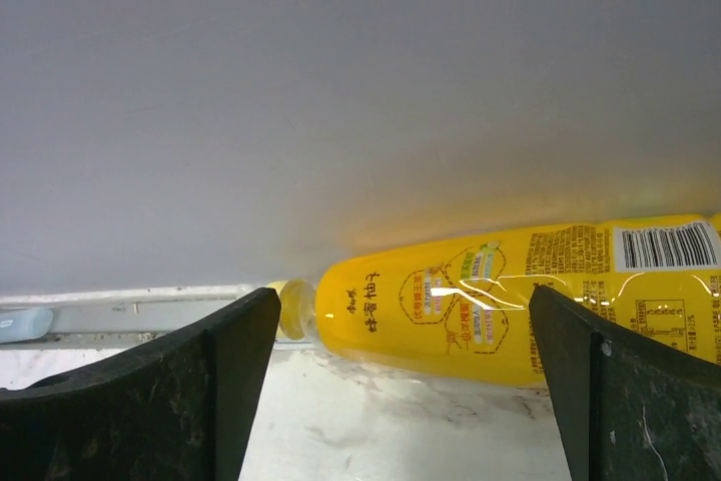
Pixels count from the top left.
Is the bottle located at x=416, y=308 at a distance of less than 1.4 inches from the tips of the gripper fingers?
yes
